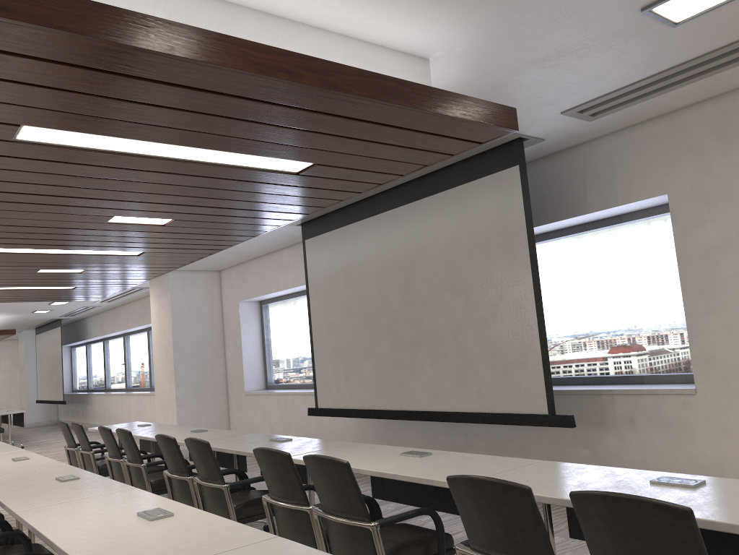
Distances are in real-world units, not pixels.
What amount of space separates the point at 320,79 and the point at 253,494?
2.92m

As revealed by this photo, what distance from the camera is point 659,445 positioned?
477 cm

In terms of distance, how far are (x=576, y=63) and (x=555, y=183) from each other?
6.20 ft

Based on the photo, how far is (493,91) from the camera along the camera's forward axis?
13.1 feet

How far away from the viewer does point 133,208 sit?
4.24 meters

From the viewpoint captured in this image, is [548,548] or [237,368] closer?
[548,548]

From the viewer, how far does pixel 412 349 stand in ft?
19.6

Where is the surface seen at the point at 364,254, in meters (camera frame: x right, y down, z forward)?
(-0.06, -0.24, 6.56)

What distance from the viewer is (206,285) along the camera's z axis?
1049cm

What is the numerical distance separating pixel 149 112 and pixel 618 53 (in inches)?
101

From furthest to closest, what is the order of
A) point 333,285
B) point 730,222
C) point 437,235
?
point 333,285 > point 437,235 > point 730,222

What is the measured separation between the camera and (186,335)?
33.3ft

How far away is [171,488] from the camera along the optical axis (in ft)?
15.6

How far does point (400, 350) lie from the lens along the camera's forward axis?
611 centimetres

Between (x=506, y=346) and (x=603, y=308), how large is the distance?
3.66 ft

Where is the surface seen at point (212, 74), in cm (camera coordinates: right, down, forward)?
(-58, -76, 238)

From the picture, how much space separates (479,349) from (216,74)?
140 inches

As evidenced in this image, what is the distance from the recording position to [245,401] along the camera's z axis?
996cm

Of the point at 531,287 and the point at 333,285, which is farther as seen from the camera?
the point at 333,285

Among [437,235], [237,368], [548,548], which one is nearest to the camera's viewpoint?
[548,548]

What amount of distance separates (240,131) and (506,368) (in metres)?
3.04

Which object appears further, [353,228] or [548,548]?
[353,228]

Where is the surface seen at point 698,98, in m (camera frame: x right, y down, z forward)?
(2.30, -1.25, 4.47)
